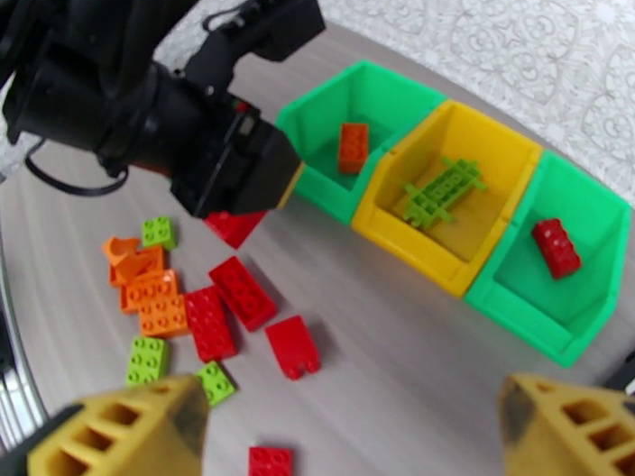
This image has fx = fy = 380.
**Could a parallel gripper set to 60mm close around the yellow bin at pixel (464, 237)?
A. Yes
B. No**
B

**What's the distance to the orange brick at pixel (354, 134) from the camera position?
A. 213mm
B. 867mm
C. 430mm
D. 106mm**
C

